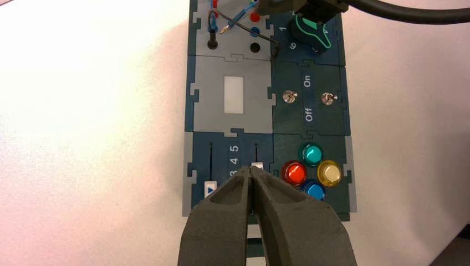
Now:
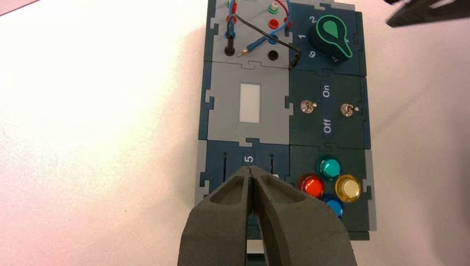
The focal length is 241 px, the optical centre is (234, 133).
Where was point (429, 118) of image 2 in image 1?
[408, 105]
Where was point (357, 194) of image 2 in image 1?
[338, 178]
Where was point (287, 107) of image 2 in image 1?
[270, 98]
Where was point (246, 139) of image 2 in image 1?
[231, 130]
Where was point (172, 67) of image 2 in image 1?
[158, 62]
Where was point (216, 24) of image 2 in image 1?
[199, 18]
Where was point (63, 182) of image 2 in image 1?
[54, 178]
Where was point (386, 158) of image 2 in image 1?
[368, 144]
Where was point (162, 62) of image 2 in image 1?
[147, 57]
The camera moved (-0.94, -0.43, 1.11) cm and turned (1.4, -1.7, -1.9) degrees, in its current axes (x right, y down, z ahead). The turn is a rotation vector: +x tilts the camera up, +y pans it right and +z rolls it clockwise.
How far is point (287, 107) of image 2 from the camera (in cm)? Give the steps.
Same point in image 1: (270, 98)
Lens distortion: small
With the camera's turn undone = (270, 98) rotated by (-1.4, 1.7, 1.9) degrees = (278, 105)
Parallax in x = 278 - 287 = -9 px, too small to triangulate
Depth by eye ≈ 29.7 cm
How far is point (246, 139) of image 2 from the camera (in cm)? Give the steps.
Same point in image 1: (231, 130)
Lens distortion: small
With the camera's turn undone = (231, 130) rotated by (-1.4, 1.7, 1.9) degrees = (238, 136)
Parallax in x = 238 - 246 = -8 px, too small to triangulate
Depth by eye ≈ 28.4 cm
